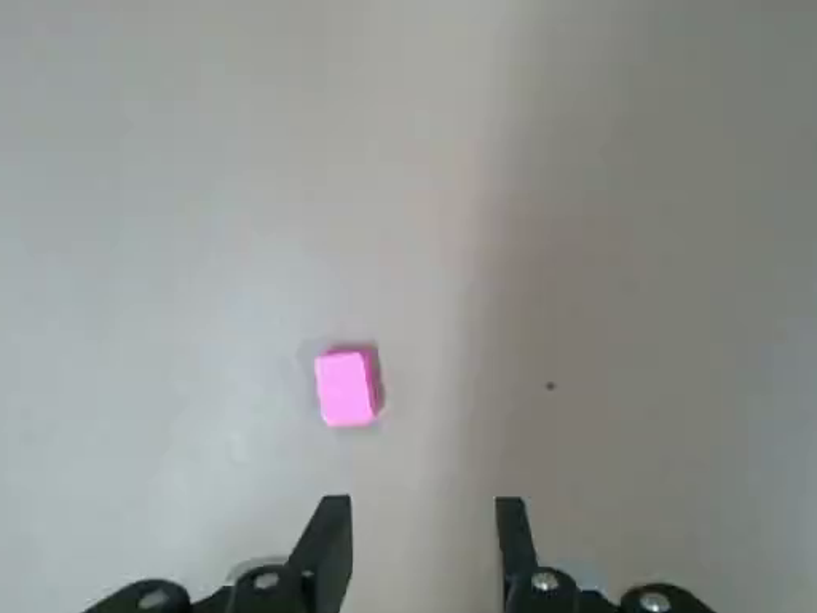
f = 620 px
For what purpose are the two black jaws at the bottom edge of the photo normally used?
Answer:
They are normally used to grip and hold objects.
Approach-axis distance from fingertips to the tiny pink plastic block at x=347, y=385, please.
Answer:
0.129 m
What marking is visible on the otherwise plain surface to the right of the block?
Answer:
A small dark spot
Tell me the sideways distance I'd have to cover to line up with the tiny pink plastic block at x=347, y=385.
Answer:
0.044 m left
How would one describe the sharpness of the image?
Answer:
Slightly soft and blurry
